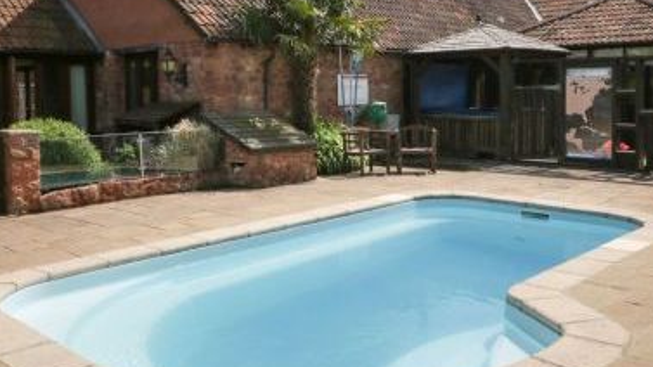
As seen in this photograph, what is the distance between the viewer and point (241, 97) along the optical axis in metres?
13.7

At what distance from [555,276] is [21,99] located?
44.4ft

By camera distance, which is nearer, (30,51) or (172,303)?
(172,303)

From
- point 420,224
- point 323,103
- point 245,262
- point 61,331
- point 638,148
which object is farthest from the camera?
point 323,103

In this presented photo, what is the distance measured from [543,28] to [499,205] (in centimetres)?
691

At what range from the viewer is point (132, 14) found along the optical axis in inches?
574

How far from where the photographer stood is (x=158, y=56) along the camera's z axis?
1436 cm

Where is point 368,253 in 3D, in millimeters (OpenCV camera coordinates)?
(569, 930, 8613)

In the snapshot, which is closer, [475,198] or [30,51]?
[475,198]

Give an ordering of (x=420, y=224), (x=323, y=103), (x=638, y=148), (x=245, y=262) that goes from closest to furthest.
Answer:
(x=245, y=262) → (x=420, y=224) → (x=638, y=148) → (x=323, y=103)

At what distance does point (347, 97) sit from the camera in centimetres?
1570

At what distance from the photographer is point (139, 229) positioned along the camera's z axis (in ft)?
27.3

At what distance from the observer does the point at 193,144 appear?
37.9 ft

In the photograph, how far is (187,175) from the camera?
451 inches

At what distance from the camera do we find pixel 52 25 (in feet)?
50.2

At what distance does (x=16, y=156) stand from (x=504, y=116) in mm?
10483

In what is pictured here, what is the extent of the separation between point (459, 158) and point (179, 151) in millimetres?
7432

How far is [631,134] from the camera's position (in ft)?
47.4

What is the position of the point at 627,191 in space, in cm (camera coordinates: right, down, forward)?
(527, 12, 1095)

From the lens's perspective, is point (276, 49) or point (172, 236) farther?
point (276, 49)

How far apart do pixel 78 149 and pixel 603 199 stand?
8346 millimetres

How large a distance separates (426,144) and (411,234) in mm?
7336

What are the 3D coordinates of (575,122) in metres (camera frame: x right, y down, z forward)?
(7.50, -1.87, 18.69)
